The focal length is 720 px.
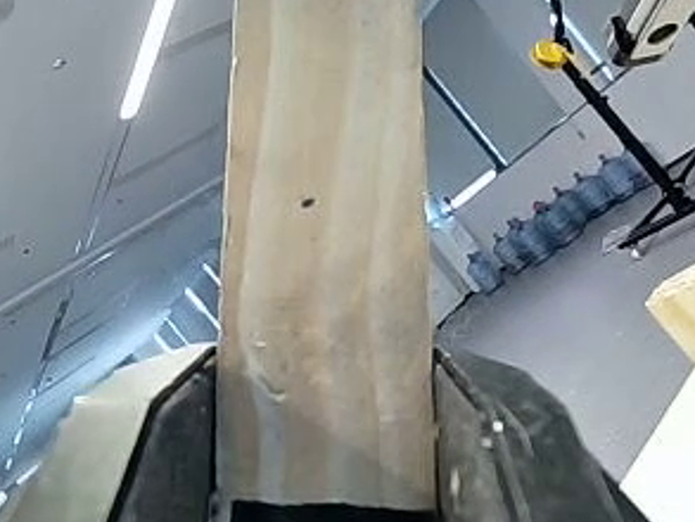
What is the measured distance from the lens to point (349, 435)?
85 millimetres

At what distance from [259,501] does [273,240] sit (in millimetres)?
33

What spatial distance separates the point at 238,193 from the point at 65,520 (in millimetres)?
50

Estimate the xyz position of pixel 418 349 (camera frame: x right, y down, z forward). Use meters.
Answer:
(0.009, 0.011, 0.088)

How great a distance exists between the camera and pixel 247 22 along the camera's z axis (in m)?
0.105

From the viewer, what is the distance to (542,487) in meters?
0.060

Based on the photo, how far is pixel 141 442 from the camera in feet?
0.217

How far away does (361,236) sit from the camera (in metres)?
0.094

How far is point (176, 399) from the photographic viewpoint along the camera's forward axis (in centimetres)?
7.5

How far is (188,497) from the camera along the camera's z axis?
0.074 m

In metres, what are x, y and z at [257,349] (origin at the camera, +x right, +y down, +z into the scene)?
(-0.011, 0.011, 0.089)

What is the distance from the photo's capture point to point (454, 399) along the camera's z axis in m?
0.078

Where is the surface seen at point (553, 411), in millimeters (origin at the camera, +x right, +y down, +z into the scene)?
(21, 15, 70)

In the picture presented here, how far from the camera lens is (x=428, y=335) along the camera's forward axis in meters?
0.089

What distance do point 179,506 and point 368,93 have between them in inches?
2.35

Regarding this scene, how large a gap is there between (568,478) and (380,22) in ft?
0.227
